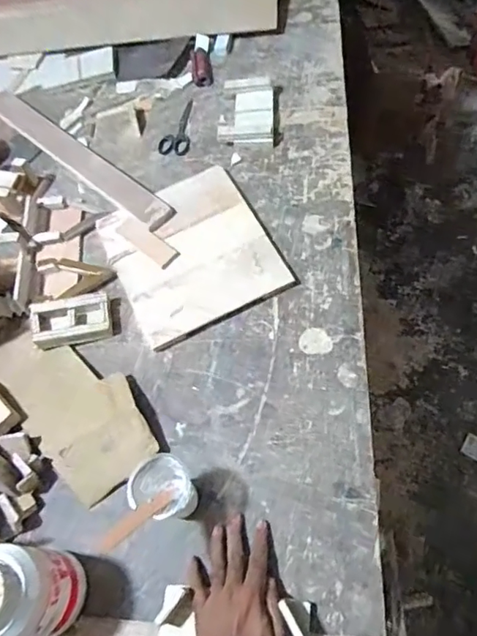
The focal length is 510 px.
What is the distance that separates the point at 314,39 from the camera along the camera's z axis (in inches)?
42.49

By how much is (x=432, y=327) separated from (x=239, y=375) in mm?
1096

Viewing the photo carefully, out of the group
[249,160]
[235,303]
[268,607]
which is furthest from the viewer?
[249,160]

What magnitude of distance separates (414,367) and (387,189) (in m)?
0.768

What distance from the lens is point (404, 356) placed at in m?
1.598

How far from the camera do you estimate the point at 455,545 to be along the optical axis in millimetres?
1351

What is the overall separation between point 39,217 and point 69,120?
265 millimetres

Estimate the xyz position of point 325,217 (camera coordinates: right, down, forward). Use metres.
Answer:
(0.147, -0.170, 0.845)

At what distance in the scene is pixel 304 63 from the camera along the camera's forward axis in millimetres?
1038

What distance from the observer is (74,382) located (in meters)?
0.738

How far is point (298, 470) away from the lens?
0.662m

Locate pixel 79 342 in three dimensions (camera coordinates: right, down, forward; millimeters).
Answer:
(-242, 36, 786)

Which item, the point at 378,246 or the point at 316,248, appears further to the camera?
the point at 378,246

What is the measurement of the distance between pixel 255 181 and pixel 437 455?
1008 millimetres

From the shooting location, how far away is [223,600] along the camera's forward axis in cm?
57.5

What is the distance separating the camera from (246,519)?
639 mm

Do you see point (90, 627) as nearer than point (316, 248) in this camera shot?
Yes

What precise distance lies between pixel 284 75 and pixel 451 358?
1.005 metres

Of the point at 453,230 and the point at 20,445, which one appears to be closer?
the point at 20,445

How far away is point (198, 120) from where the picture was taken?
994 millimetres

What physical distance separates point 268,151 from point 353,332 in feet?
1.301

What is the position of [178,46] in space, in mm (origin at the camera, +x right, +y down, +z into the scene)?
(-127, -575, 1074)

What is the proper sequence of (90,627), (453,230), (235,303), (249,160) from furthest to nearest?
(453,230) → (249,160) → (235,303) → (90,627)
